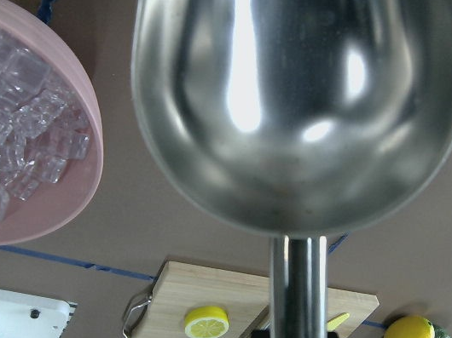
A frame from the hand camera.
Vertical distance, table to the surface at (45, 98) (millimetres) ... 62
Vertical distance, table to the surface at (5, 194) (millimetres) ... 61
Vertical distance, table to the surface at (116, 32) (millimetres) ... 0
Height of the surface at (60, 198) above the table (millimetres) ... 79
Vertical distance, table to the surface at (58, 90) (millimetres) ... 64
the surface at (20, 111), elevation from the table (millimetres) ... 59
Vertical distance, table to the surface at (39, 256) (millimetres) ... 0
